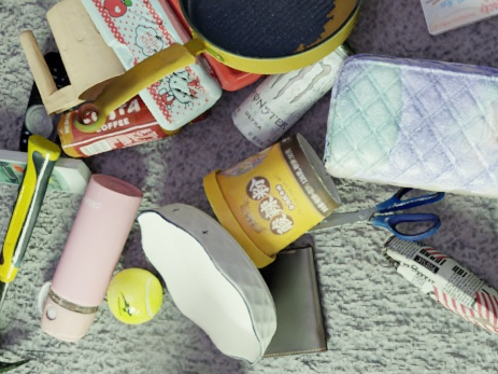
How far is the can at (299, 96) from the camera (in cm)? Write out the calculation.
Edges: (245, 139), (345, 44)
True span parallel to the image plane ≈ 15.0 cm
Span in pixels = √((345 − 245)² + (139 − 44)²) = 138 px
Focal length ≈ 990 px
Depth = focal length × true span / span in pixels = 990 × 15.0 / 138 = 107.6 cm
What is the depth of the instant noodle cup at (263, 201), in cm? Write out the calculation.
Edges: (221, 225), (323, 164)
True span parallel to the image plane ≈ 12.9 cm
Span in pixels = √((323 − 221)² + (225 − 164)²) = 119 px
Depth = focal length × true span / span in pixels = 990 × 12.9 / 119 = 107.3 cm
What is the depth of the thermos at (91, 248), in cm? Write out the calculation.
Edges: (124, 180), (54, 338)
True span parallel to the image plane ≈ 20.5 cm
Span in pixels = √((124 − 54)² + (338 − 180)²) = 173 px
Depth = focal length × true span / span in pixels = 990 × 20.5 / 173 = 117.3 cm
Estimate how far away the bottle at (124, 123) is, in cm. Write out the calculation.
Edges: (66, 155), (178, 129)
True span parallel to the image plane ≈ 13.3 cm
Span in pixels = √((178 − 66)² + (155 − 129)²) = 115 px
Depth = focal length × true span / span in pixels = 990 × 13.3 / 115 = 114.5 cm
